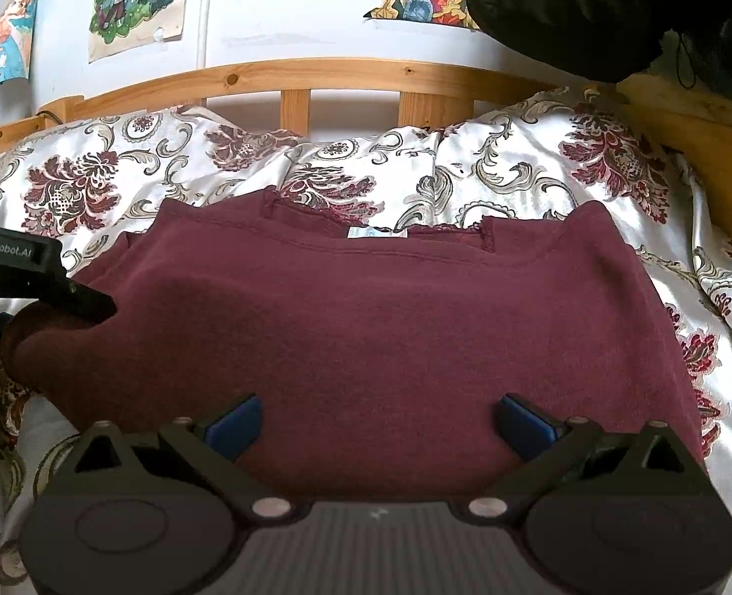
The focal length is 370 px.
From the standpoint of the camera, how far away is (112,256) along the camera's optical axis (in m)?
0.263

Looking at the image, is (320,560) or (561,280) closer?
(320,560)

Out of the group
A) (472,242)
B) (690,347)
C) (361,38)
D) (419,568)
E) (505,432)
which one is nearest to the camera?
(419,568)

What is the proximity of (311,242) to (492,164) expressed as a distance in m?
0.227

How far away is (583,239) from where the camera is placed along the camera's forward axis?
214 mm

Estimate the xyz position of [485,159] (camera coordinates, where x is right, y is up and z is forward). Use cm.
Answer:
(13.5, 15.9, 38.6)

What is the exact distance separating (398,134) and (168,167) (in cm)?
33.6

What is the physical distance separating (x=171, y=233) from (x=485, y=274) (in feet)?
0.818

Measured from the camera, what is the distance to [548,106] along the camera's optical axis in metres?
0.392

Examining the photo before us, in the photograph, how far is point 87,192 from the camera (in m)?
0.371

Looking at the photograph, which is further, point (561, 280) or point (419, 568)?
point (561, 280)

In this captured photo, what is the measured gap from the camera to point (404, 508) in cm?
5.4

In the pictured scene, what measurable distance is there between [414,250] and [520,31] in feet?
0.933

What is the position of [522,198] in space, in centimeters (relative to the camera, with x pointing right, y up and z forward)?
(14.7, 9.5, 32.1)

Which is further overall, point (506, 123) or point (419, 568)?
point (506, 123)

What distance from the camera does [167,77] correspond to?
0.496m

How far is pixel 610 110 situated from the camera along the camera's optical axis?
352 mm

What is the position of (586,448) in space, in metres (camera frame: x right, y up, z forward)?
(0.051, -0.035, 0.069)

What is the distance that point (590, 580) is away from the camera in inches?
1.25

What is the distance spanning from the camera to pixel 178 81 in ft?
1.637

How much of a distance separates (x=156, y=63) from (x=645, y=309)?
0.814m

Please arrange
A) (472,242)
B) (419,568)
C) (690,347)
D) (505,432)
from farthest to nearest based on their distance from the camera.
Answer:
(472,242)
(690,347)
(505,432)
(419,568)

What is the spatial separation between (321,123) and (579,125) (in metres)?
0.391
